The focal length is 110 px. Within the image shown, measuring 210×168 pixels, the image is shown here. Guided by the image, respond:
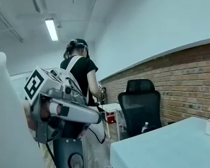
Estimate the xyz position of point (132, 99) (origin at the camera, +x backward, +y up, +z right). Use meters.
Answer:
(-1.149, -0.167, 0.295)

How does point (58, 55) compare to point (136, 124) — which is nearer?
point (136, 124)

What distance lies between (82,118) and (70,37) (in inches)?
171.27

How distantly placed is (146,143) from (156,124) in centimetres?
71.9

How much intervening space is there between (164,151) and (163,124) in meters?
0.986

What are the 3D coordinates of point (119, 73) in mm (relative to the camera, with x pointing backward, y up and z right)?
(-2680, 252, 331)

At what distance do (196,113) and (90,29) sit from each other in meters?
3.764

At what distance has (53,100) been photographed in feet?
0.695

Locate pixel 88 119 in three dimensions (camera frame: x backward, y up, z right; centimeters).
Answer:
(-19.5, -6.3, -3.3)

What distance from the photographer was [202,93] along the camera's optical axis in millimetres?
683

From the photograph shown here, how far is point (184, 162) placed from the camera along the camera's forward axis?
0.243 metres

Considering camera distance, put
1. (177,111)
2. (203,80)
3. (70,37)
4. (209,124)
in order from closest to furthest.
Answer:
(209,124) → (203,80) → (177,111) → (70,37)

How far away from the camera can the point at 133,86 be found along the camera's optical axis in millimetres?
1193

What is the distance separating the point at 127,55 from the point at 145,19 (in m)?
0.675

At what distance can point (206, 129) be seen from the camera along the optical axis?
1.221 ft

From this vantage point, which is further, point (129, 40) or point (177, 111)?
point (129, 40)

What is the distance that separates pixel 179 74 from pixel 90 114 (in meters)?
1.111

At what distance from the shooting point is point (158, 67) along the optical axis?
132.1 centimetres

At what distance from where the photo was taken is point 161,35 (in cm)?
106.7

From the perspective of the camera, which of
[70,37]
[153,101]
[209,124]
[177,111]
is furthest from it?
[70,37]

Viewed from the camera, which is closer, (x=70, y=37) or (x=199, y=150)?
(x=199, y=150)

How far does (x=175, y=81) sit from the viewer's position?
1.014 m

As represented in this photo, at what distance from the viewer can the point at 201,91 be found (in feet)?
2.272
